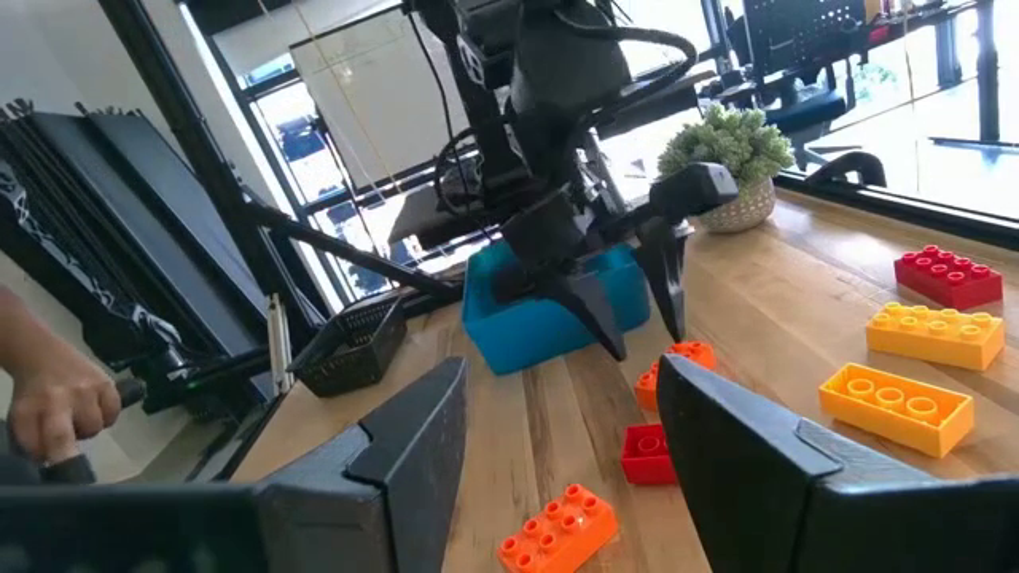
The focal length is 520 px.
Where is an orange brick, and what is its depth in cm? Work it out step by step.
Position in the image: (946, 336)
Opposite edges: (931, 360), (939, 311)
Apparent size = sqrt((939 - 931)^2 + (360 - 311)^2) = 50 px
Actual size: about 3.2 cm
Distance from the camera = focal length * actual size / apparent size = 520 * 3.2 / 50 = 33.3 cm
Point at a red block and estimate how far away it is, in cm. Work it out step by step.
Position in the image: (648, 470)
Opposite edges: (646, 426), (650, 485)
Apparent size = sqrt((650 - 646)^2 + (485 - 426)^2) = 59 px
Actual size: about 3.5 cm
Distance from the camera = focal length * actual size / apparent size = 520 * 3.5 / 59 = 30.8 cm
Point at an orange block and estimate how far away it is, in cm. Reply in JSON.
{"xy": [914, 413], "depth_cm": 27.2}
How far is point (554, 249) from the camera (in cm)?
35.3
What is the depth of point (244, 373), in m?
0.796
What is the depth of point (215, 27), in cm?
320.0
